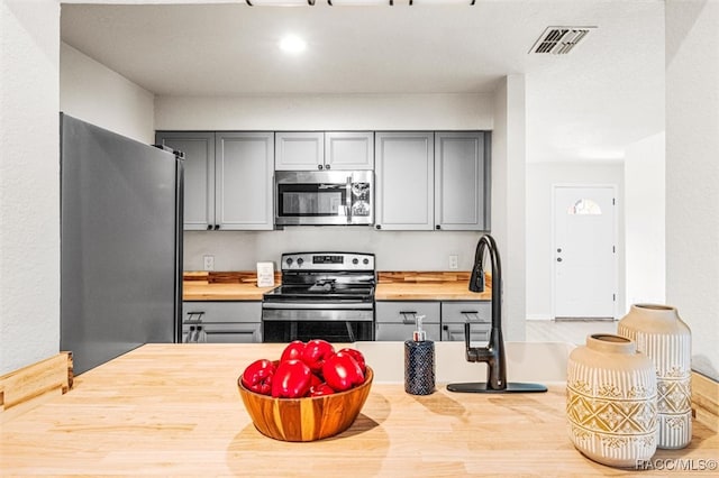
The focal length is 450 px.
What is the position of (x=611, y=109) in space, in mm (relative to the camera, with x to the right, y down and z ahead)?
(2196, -1130, 3949)

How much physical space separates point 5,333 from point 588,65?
3.28 m

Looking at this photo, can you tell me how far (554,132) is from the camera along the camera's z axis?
4.77 m

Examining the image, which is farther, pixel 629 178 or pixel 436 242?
pixel 629 178

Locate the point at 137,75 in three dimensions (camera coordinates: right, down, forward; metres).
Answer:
(-1.55, -1.14, 3.16)

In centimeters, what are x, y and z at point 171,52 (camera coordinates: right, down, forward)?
(-114, -113, 275)

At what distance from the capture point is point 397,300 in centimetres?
319

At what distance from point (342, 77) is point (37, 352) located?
2606mm

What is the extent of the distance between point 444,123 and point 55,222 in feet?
9.60

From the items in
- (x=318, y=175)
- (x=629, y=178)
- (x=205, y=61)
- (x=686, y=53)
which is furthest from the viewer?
(x=629, y=178)

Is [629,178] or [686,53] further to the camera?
[629,178]

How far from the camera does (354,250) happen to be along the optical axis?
385 centimetres

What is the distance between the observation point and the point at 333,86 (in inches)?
134

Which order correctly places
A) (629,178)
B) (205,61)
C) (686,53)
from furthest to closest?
(629,178) > (205,61) > (686,53)

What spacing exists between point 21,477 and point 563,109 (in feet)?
13.8

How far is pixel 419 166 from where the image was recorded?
3.58 meters

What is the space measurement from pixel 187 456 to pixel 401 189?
292cm

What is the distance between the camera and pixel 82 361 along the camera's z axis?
1.32 m

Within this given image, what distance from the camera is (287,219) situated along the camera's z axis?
3.54 metres

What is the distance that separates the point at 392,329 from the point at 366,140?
147 centimetres

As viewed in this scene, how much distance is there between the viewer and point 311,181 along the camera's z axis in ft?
11.5

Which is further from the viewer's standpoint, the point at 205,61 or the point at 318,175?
the point at 318,175

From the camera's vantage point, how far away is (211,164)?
3596 mm
